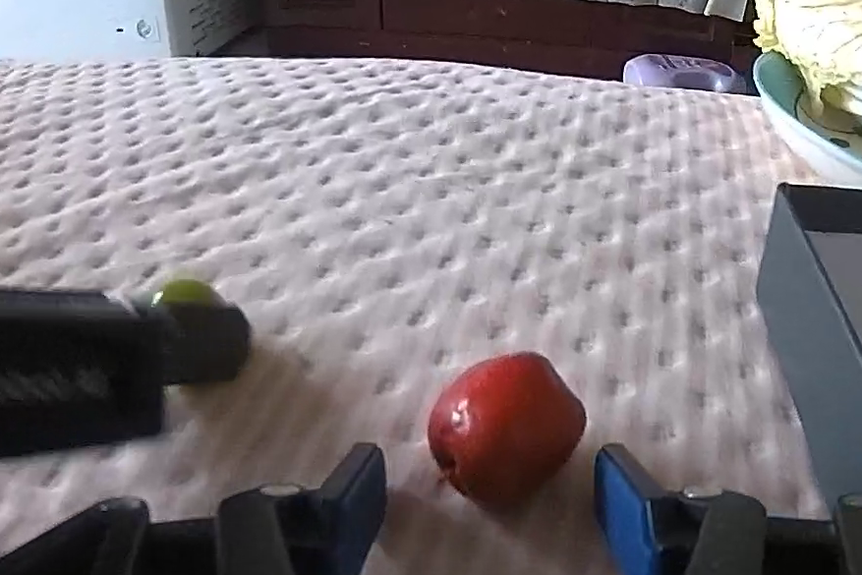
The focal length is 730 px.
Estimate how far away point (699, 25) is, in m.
1.54
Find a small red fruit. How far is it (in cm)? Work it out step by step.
Location: (507, 421)
Endpoints: (447, 479), (559, 376)
Span in pixels = √((559 − 447)² + (479 − 376)²) = 152 px
Physical span ≈ 3.5 cm
Depth = focal length × physical span / span in pixels = 730 × 3.5 / 152 = 16.8 cm
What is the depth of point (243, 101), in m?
0.36
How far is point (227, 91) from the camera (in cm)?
37.3
